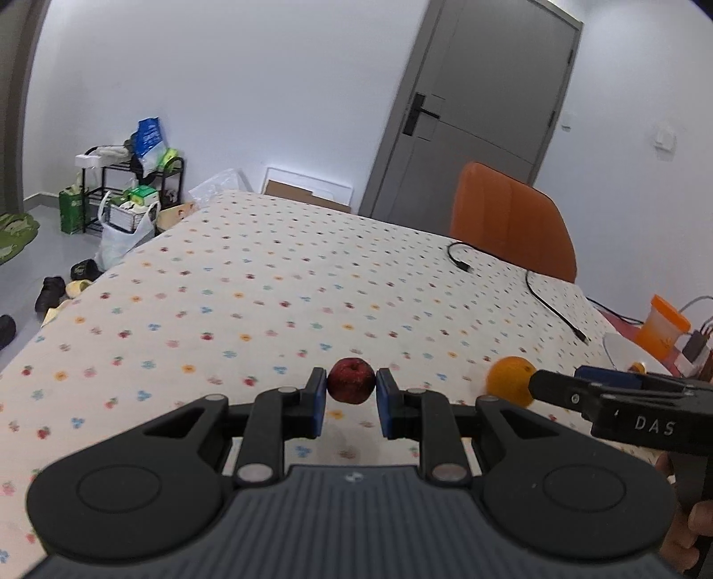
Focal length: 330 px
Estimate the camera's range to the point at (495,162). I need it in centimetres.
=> 159.9 centimetres
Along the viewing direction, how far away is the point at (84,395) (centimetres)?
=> 12.8 centimetres
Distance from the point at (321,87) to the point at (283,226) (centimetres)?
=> 141.0 centimetres
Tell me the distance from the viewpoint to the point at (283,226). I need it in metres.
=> 0.400 metres
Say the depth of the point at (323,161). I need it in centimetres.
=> 161.8 centimetres
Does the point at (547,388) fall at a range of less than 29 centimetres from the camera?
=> yes
